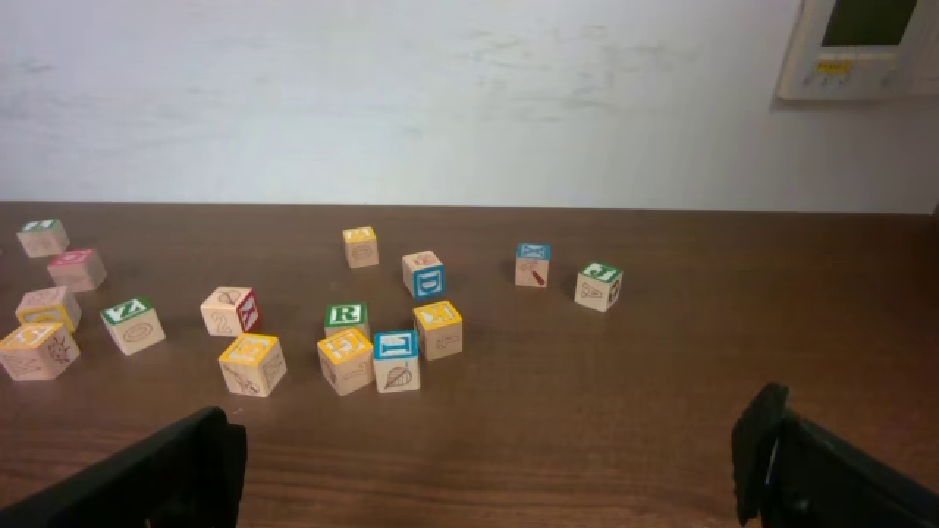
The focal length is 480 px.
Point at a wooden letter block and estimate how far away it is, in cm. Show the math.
Pixel: (344, 349)
Edge pixels: (336, 333), (360, 388)
Size in pixels = √((360 − 336)² + (388 − 333)²) = 60 px
Real size ≈ 4.3 cm
Distance = focal length × real size / size in pixels = 480 × 4.3 / 60 = 34.4 cm
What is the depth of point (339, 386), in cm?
33.4
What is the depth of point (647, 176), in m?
0.617
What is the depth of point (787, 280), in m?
0.476
